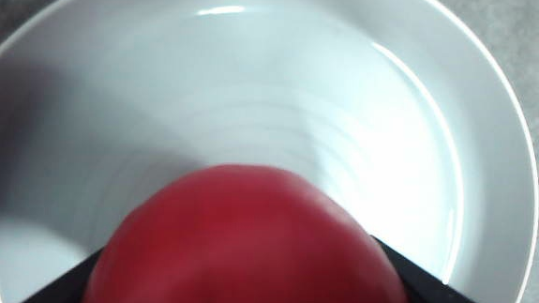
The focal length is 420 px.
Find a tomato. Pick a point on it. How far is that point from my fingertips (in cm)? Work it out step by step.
Where the fingertips would meet: at (249, 250), depth ≈ 12.3 cm
Tomato: at (244, 273), depth ≈ 7.5 cm
Ahead = object depth − fingertip depth = 7.5 − 12.3 = -4.8 cm
Right of the fingertips ≈ -0.1 cm
Down from the fingertips ≈ -0.7 cm
Distance = √(ahead² + right² + down²) = √((-4.8)² + (-0.1)² + (-0.7)²) = 4.9 cm
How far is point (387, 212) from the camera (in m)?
0.15
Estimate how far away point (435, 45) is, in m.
0.12
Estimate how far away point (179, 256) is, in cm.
7.7
